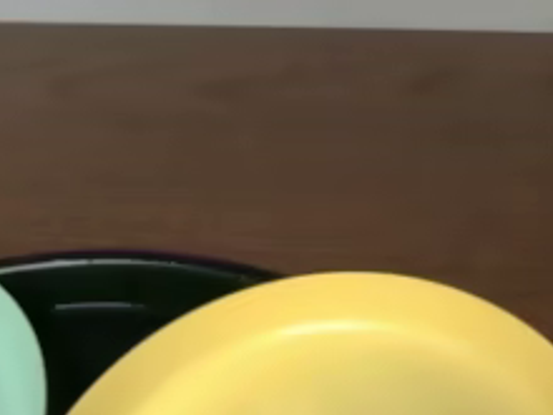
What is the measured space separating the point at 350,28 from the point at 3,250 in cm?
30.8

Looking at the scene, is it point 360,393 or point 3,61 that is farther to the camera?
point 3,61

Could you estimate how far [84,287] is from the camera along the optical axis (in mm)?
356

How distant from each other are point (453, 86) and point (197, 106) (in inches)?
6.50

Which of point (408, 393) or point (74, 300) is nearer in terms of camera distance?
point (408, 393)

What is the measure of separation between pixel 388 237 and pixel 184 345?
0.13 m

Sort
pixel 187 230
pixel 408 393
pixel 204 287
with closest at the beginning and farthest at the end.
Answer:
pixel 408 393, pixel 204 287, pixel 187 230

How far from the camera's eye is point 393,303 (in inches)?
11.88

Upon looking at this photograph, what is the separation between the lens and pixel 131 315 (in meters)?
0.35

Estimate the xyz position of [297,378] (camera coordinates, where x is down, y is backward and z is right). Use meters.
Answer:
(0.060, -0.295, 0.008)

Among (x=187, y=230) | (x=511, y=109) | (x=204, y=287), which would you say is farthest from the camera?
(x=511, y=109)

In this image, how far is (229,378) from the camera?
0.30 meters

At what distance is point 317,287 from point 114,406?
82mm

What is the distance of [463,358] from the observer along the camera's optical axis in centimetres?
28.5

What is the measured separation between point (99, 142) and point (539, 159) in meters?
0.25

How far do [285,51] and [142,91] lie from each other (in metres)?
0.11

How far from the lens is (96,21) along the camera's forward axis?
0.62 metres

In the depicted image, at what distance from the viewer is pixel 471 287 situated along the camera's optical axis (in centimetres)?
36.3

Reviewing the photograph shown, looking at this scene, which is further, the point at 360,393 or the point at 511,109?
the point at 511,109

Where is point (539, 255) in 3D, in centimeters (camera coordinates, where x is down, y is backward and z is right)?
(2.2, -37.8, 12.4)

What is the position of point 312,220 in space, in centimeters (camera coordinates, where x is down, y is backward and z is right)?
(0.6, -41.0, 1.9)

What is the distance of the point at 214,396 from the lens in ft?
0.96

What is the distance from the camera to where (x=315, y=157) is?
1.506 ft
